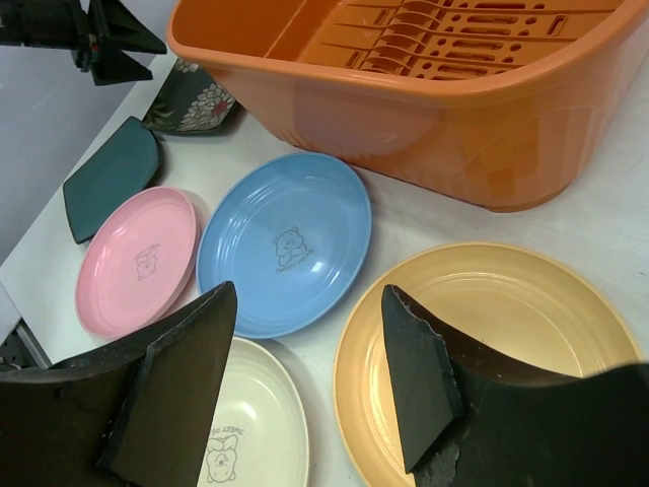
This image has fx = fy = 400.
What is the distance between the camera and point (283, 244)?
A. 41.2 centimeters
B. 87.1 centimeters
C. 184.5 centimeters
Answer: A.
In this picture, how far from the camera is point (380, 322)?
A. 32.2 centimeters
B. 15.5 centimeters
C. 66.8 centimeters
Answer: A.
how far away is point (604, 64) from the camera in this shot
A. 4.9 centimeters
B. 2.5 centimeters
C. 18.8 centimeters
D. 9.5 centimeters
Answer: C.
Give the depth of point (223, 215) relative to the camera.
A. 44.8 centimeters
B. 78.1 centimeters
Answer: A.
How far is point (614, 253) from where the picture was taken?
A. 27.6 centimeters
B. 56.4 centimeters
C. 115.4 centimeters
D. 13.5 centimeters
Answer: A.
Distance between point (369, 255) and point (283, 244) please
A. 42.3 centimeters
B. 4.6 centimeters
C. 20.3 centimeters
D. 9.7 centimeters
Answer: D.
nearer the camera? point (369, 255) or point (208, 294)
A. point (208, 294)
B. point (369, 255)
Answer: A.
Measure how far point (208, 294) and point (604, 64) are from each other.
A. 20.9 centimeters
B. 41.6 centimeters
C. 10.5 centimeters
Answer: A.
